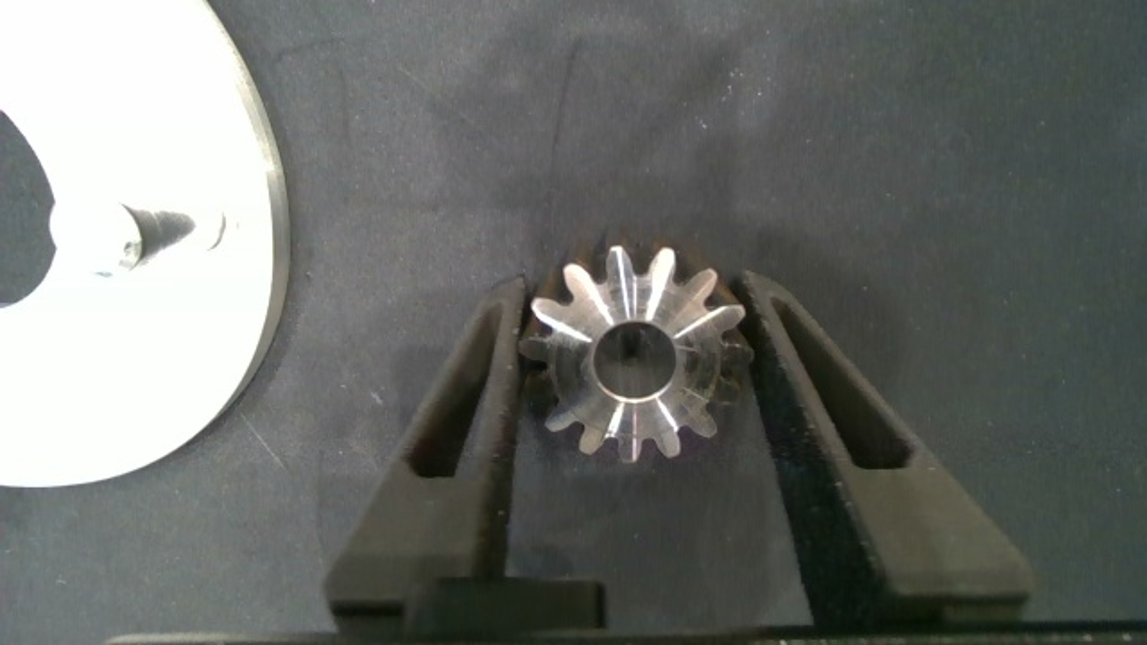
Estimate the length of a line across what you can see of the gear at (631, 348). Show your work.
True span ≈ 4.1 cm
Opposite edges: (585, 452), (674, 255)
Apparent span = sqrt((674 - 585)^2 + (452 - 255)^2) = 216 px
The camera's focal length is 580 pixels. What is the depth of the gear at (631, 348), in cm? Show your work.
Distance = focal length * true span / apparent span = 580 * 4.1 / 216 = 11.0 cm
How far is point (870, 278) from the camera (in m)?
0.123
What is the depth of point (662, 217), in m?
0.120
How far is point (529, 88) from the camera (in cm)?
11.4
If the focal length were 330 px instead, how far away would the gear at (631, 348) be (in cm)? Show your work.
Distance = focal length * true span / apparent span = 330 * 4.1 / 216 = 6.3 cm
